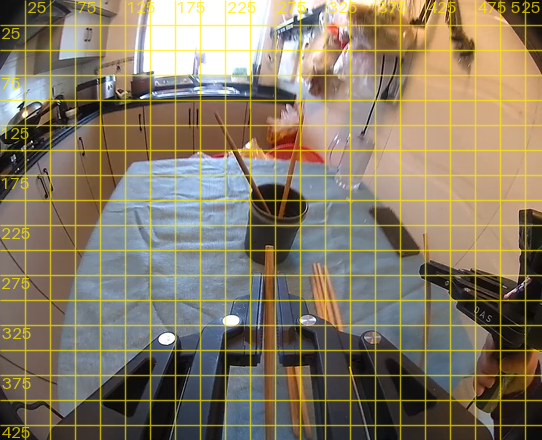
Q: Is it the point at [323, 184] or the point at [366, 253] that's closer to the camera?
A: the point at [366, 253]
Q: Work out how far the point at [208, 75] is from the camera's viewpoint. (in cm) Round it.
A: around 151 cm
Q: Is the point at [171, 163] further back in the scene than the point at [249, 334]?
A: yes
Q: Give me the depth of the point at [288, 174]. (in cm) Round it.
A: around 30 cm
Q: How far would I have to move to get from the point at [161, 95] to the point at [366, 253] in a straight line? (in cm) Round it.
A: around 158 cm
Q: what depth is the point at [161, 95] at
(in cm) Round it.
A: around 113 cm
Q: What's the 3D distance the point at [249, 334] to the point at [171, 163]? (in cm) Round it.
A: around 56 cm
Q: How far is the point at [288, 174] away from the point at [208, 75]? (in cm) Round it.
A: around 188 cm
